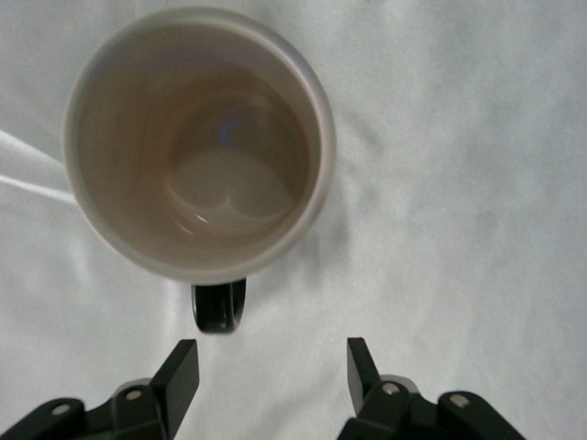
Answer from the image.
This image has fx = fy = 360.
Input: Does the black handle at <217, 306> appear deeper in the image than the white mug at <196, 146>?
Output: No.
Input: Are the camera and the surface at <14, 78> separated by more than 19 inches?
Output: No.
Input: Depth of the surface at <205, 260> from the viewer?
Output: Its depth is about 15.6 centimeters.
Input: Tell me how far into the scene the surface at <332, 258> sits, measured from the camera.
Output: Maybe 20.8 centimeters.
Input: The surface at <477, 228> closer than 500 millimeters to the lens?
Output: Yes.
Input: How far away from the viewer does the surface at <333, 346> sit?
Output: Approximately 21.2 centimeters.
